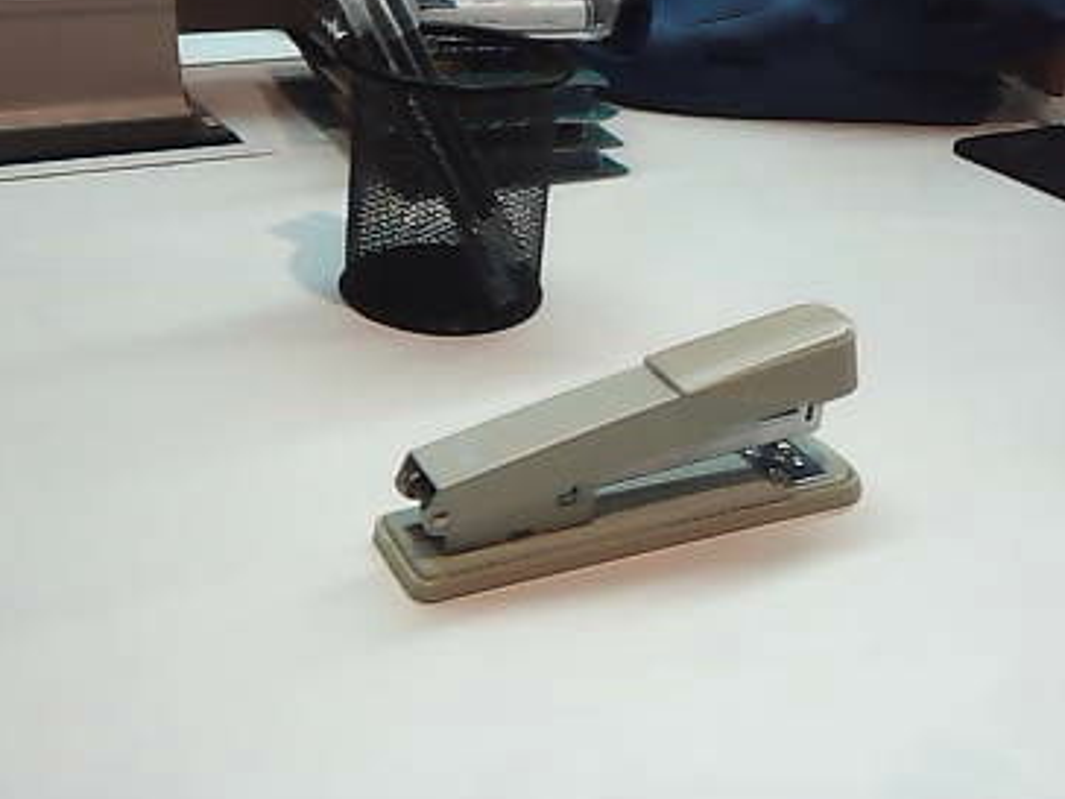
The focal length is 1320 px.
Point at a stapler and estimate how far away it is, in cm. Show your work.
Position in the image: (691, 443)
Edge pixels: (601, 378), (641, 552)
Apparent size = √((641 − 601)² + (552 − 378)²) = 179 px
Real size ≈ 5.3 cm
Depth = focal length × real size ÷ apparent size = 1320 × 5.3 ÷ 179 = 39.1 cm
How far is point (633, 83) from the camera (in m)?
0.79
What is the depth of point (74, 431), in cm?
43.2
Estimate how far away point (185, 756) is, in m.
0.31
